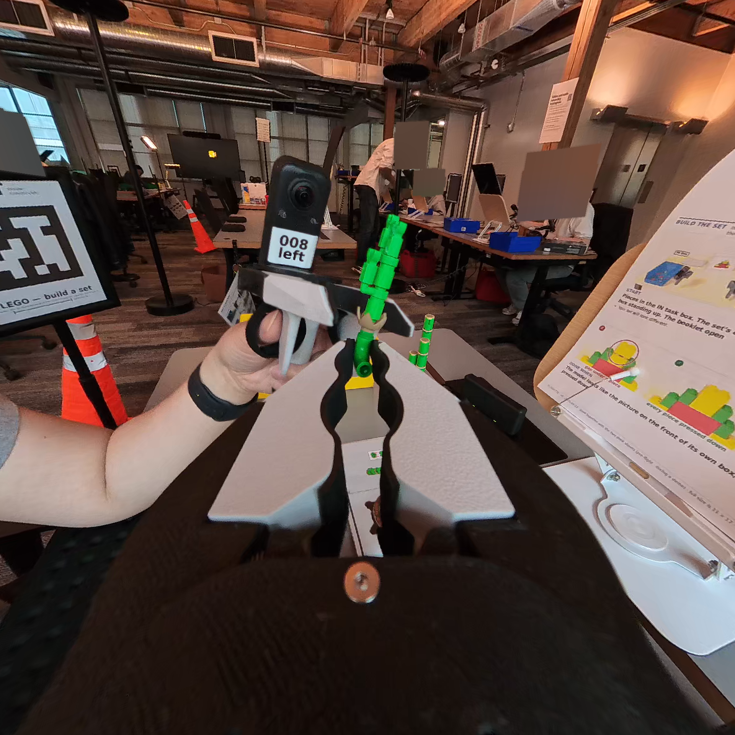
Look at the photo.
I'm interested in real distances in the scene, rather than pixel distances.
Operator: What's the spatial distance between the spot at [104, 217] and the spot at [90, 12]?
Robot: approx. 4.4 feet
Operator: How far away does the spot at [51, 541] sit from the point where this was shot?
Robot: approx. 1.1 feet
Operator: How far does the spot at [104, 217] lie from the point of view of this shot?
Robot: approx. 8.8 feet
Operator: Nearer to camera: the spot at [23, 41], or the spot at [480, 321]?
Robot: the spot at [480, 321]
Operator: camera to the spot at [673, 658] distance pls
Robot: approx. 1.0 feet
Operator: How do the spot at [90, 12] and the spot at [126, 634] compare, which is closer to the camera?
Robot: the spot at [126, 634]
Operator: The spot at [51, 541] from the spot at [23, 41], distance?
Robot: approx. 25.4 feet
